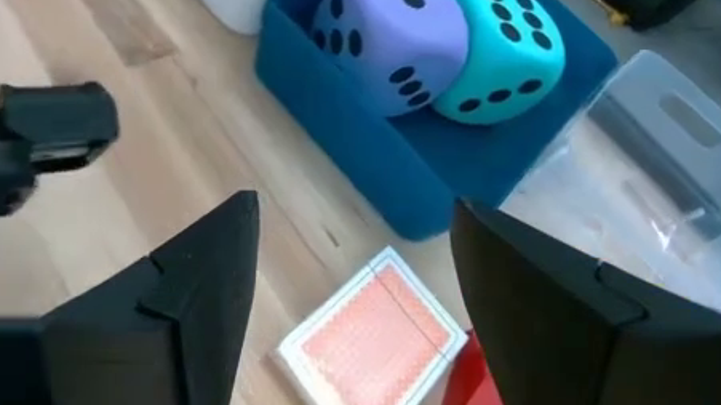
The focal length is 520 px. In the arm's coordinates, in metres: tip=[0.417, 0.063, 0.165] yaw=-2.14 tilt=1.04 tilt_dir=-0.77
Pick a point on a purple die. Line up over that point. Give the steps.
Purple die: at (390, 21)
Spot straight below the gripper: (204, 381)
Gap right in the image ≈ 0.072 m
Gap up in the image ≈ 0.186 m
Image right, in the arm's axes = (cos(yaw), sin(yaw)) = (cos(-2.14), sin(-2.14)) = (-0.539, -0.842)
Image up, in the arm's axes = (-sin(yaw), cos(yaw)) = (0.842, -0.539)
Move = gap right × image right + gap up × image up = 0.072 × (-0.539, -0.842) + 0.186 × (0.842, -0.539) = (0.118, -0.161) m
Target = tip + move = (0.417, 0.063) + (0.118, -0.161) = (0.535, -0.098) m
Distance to move = √(0.118² + (-0.161)²) = 0.200 m
Lined up to begin with (within 0.02 m)? 0.200 ≥ 0.02, so no
